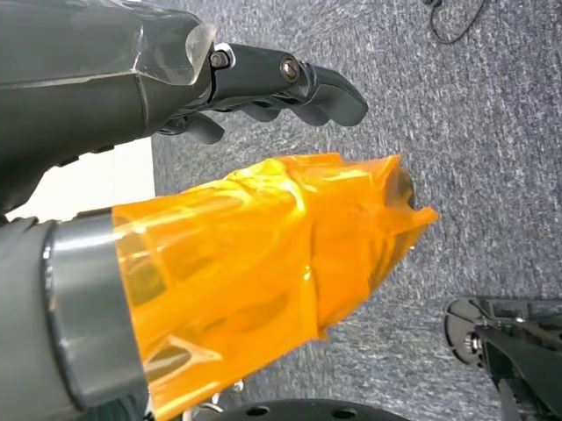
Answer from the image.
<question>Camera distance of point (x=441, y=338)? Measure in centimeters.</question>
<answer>56.6 centimeters.</answer>
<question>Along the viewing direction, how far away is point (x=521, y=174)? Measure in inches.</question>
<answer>About 19.5 inches from the camera.</answer>
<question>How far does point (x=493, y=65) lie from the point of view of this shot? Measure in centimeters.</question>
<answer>Depth: 52.0 centimeters.</answer>
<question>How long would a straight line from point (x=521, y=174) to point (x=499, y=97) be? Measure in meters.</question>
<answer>Around 0.107 meters.</answer>
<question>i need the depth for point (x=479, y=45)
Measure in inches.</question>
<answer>Point (x=479, y=45) sits about 21.0 inches away.</answer>
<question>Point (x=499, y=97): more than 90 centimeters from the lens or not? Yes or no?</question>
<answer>no</answer>
